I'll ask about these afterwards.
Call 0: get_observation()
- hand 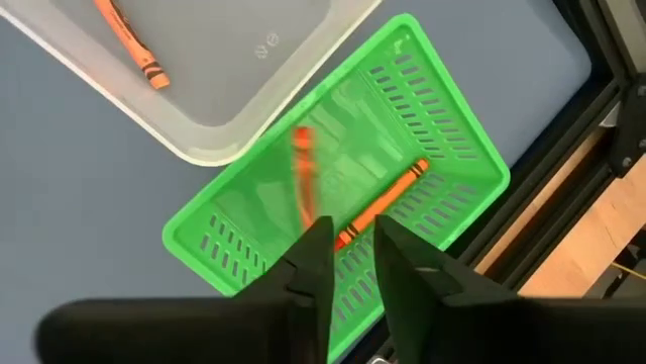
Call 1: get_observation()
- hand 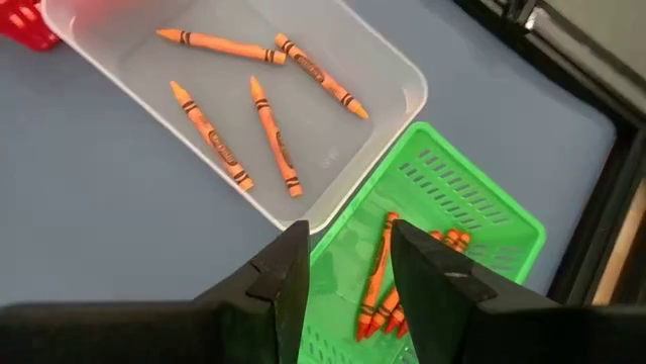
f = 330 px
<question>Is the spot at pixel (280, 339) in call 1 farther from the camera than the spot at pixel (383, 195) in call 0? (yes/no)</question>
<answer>no</answer>
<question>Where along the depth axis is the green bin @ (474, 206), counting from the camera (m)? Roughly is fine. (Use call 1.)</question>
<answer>about 0.23 m</answer>
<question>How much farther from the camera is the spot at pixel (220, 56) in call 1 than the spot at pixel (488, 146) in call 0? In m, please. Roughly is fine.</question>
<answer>0.07 m</answer>
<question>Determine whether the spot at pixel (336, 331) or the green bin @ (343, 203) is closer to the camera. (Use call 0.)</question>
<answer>the spot at pixel (336, 331)</answer>
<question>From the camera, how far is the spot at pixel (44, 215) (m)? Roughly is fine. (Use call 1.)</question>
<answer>about 0.20 m</answer>
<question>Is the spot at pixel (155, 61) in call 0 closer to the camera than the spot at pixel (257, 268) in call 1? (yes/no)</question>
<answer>no</answer>
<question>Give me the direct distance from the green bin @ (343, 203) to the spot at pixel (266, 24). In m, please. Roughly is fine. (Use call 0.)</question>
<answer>about 0.12 m</answer>
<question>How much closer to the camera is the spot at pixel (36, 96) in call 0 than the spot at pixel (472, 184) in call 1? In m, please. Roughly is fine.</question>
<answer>0.05 m</answer>
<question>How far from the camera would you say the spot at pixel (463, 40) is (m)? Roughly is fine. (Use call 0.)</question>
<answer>about 0.22 m</answer>
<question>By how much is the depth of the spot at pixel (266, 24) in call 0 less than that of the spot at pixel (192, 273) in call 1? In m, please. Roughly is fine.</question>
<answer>0.03 m</answer>
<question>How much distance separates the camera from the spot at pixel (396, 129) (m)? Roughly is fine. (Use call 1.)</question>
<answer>about 0.20 m</answer>
